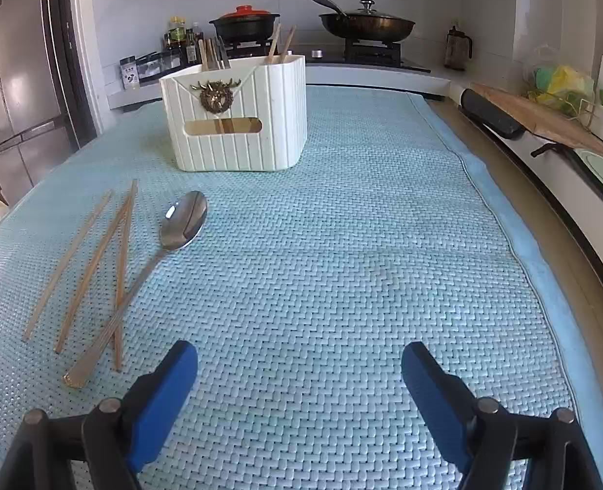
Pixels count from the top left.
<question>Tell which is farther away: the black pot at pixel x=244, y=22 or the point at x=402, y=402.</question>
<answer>the black pot at pixel x=244, y=22</answer>
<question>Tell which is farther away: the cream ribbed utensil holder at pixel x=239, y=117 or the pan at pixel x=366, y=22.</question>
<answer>the pan</answer>
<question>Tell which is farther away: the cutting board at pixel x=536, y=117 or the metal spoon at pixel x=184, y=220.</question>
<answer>the cutting board</answer>
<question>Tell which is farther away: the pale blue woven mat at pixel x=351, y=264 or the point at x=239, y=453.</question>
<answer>the pale blue woven mat at pixel x=351, y=264</answer>
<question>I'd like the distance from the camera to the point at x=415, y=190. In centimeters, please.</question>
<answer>30.6 cm</answer>
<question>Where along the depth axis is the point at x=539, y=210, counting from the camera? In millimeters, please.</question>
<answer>282 mm</answer>
